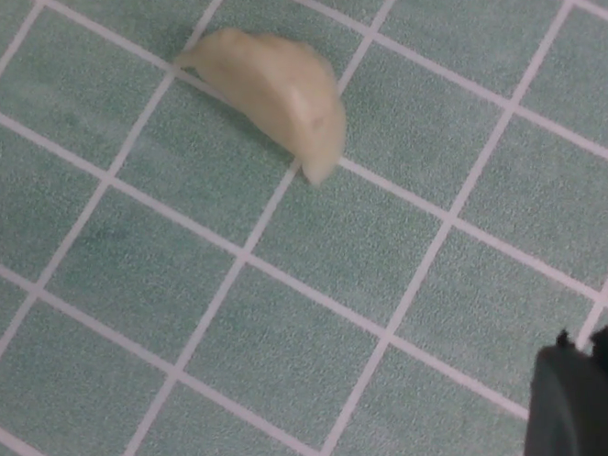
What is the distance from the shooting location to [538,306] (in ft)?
0.808

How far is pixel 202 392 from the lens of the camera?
0.240m

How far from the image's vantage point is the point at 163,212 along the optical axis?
250 mm

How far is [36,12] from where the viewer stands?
260 millimetres

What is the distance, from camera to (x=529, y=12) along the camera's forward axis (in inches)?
10.34

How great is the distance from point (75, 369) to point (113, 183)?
56mm

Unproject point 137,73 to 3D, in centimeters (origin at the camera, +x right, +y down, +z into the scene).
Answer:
(-5.2, -4.8, 25.7)

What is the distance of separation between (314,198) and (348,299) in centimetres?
3.2

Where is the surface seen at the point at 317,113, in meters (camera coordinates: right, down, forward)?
(0.004, -0.032, 0.234)

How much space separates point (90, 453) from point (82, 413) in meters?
0.011

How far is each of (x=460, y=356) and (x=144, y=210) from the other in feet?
0.337

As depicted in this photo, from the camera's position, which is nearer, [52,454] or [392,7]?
[52,454]

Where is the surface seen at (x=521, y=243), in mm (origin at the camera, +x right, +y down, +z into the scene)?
(64, 5, 250)

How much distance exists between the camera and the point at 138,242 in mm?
248

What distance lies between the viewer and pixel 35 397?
9.43 inches

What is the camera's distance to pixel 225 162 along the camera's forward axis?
0.252 metres

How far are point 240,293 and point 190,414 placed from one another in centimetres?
3.8

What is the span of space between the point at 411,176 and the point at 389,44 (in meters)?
0.043

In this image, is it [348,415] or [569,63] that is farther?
[569,63]

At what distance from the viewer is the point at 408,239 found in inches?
9.82
